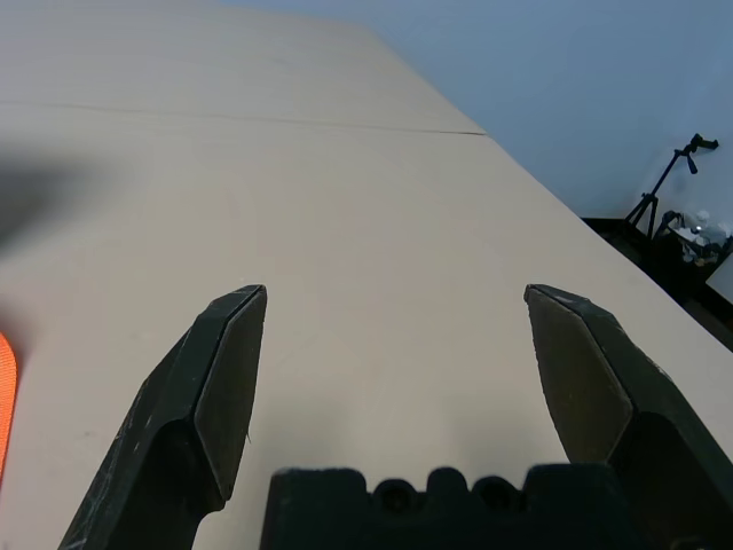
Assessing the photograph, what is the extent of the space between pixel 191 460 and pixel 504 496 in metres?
0.051

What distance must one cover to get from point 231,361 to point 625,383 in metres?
0.075

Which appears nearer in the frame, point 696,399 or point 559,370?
point 559,370

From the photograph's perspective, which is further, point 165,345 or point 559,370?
point 165,345

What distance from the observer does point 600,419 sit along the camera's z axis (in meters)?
0.085

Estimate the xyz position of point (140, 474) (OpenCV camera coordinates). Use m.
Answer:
(-0.032, 0.029, 0.065)

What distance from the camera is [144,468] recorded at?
66 millimetres

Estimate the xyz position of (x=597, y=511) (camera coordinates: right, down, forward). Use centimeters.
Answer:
(3.1, 3.0, 5.7)

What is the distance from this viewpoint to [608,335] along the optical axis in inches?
3.60

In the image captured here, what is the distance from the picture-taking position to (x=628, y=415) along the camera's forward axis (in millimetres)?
76

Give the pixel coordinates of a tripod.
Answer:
[662, 180]

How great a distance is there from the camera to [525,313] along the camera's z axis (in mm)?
270

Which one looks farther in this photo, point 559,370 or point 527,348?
point 527,348

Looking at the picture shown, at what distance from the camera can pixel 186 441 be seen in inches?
2.94

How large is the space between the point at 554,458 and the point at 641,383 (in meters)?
0.132

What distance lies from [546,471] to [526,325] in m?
0.209

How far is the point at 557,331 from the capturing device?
0.351 ft

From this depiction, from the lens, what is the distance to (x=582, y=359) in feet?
0.307
